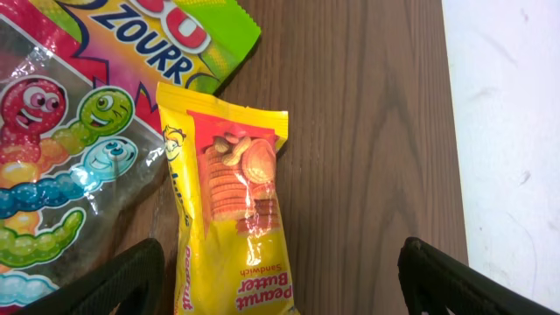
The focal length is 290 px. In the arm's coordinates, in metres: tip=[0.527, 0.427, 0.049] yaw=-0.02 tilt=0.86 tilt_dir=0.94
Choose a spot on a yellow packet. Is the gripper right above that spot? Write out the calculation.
Yellow packet: at (224, 136)
Where the gripper would land: (252, 255)
Gap right in the picture ~ -0.012 m
Gap up in the picture ~ 0.047 m
Picture right, in the arm's axes = (cos(yaw), sin(yaw)) = (cos(-0.02), sin(-0.02)) = (1.000, -0.020)
Picture up, in the arm's axes = (-sin(yaw), cos(yaw)) = (0.020, 1.000)
Move = gap right * picture right + gap up * picture up = -0.012 * (1.000, -0.020) + 0.047 * (0.020, 1.000) = (-0.011, 0.047) m
Target = tip + move = (0.527, 0.427) + (-0.011, 0.047) = (0.516, 0.474) m
Distance to move = sqrt((-0.011)**2 + 0.047**2) = 0.048 m
Lined up (within 0.02 m)? 0.048 >= 0.02, so no
